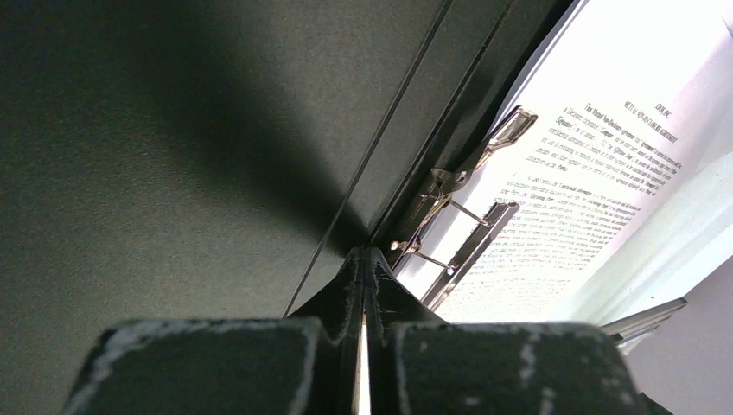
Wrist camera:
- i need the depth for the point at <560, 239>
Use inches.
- 8.7 inches.
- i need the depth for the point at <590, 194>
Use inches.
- 7.9 inches.
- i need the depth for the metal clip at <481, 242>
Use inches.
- 7.2 inches.
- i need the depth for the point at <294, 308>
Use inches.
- 6.2 inches.
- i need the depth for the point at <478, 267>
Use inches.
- 7.8 inches.
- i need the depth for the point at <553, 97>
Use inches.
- 5.4 inches.
